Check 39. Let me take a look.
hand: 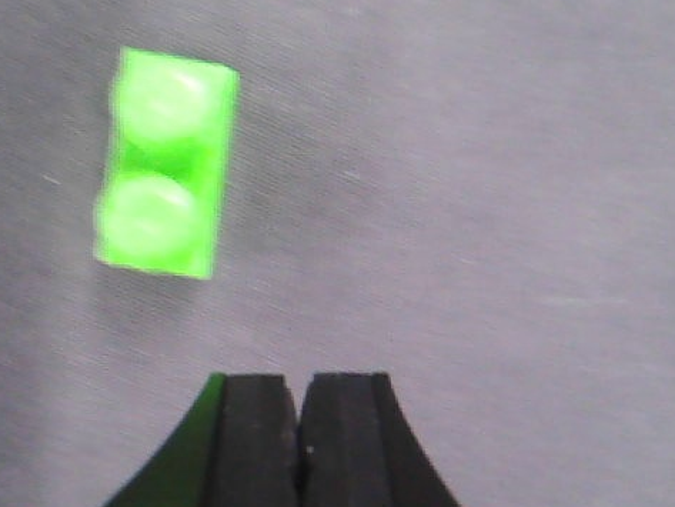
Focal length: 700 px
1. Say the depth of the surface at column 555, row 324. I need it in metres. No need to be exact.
Looks like 0.26 m.
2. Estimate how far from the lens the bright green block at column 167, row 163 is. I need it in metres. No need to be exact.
0.21 m.
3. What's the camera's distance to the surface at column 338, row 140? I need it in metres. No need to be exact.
Its depth is about 0.25 m.
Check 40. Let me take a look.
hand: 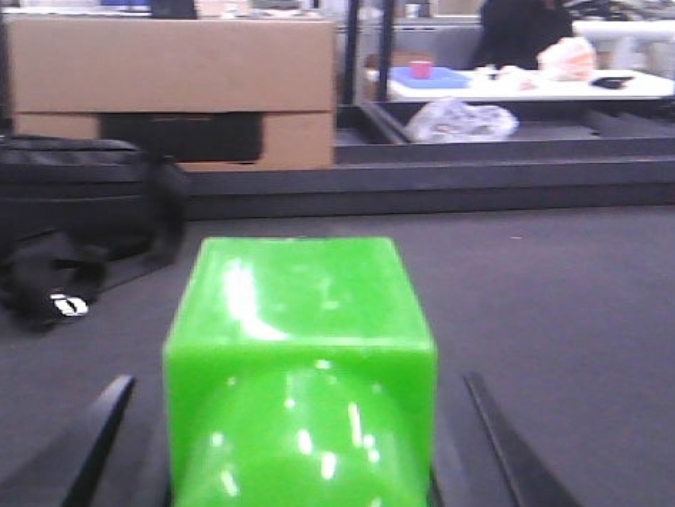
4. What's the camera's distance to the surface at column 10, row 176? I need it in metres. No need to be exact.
Roughly 0.80 m.
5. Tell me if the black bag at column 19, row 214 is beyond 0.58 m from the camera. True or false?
true
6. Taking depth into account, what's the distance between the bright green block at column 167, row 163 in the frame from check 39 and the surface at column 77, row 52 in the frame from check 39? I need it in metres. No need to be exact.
Estimated: 0.06 m.
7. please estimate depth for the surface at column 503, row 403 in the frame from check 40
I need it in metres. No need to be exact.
0.64 m, roughly.
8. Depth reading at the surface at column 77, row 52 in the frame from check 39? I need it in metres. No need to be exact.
I'd say 0.23 m.
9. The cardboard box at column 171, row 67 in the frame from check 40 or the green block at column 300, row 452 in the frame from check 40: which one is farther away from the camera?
The cardboard box, it's more distant.
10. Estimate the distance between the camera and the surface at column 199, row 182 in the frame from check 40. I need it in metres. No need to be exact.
I'd estimate 0.99 m.
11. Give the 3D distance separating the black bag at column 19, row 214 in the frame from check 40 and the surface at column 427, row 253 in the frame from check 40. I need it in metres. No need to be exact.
The distance is about 0.52 m.
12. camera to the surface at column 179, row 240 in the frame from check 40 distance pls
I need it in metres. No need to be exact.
It's 0.89 m away.
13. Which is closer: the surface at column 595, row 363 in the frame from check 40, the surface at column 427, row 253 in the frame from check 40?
The surface at column 595, row 363 in the frame from check 40, by the look of it.
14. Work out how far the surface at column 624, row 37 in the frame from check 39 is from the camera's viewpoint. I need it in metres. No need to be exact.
The depth is 0.24 m.
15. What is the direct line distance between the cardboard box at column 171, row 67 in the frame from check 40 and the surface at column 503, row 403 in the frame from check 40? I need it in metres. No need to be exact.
Around 0.62 m, point to point.
